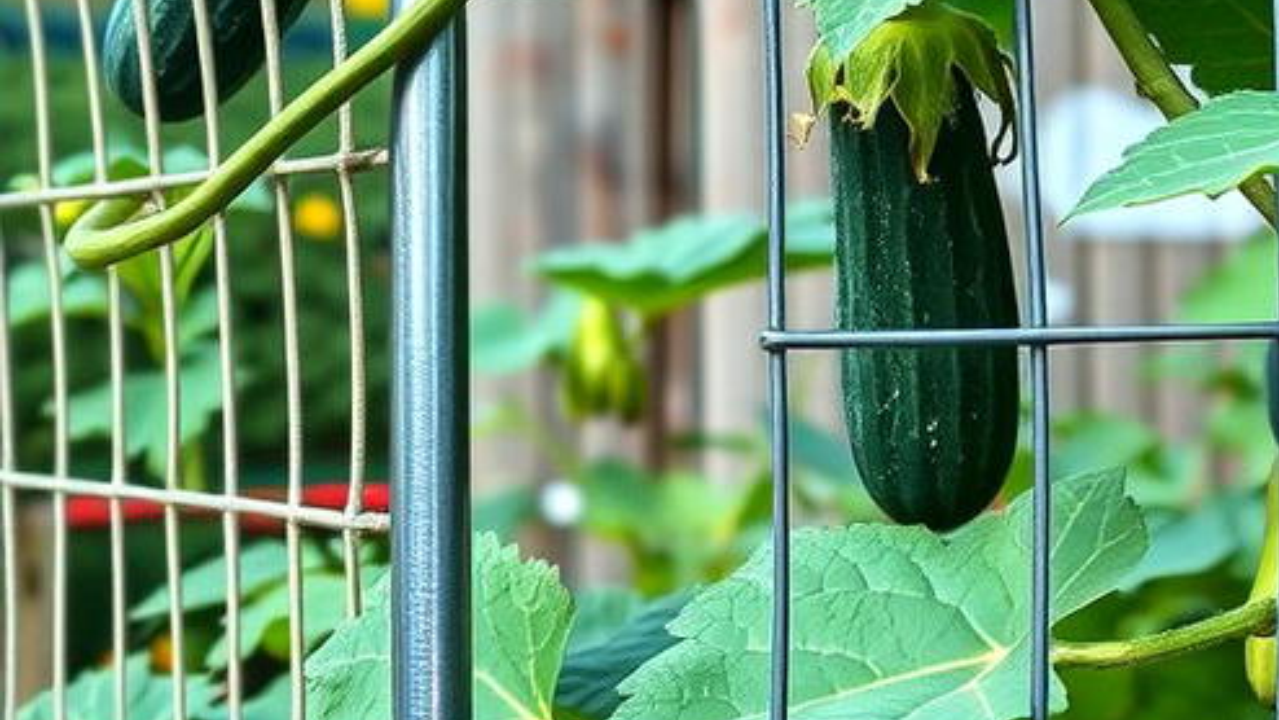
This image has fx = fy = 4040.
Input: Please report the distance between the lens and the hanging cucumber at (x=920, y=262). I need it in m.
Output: Approx. 1.27 m.
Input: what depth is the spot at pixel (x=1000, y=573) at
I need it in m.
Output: Approx. 1.29 m.
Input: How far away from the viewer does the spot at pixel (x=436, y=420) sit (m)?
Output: Approx. 1.17 m.
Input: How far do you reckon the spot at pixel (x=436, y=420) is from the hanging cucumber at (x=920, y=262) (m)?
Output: Approx. 0.18 m.
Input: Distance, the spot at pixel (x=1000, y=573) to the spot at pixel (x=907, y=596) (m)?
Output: Approx. 0.03 m.
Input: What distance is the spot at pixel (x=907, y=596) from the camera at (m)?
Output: Approx. 1.28 m.
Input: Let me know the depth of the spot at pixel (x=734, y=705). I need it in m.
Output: Approx. 1.24 m.
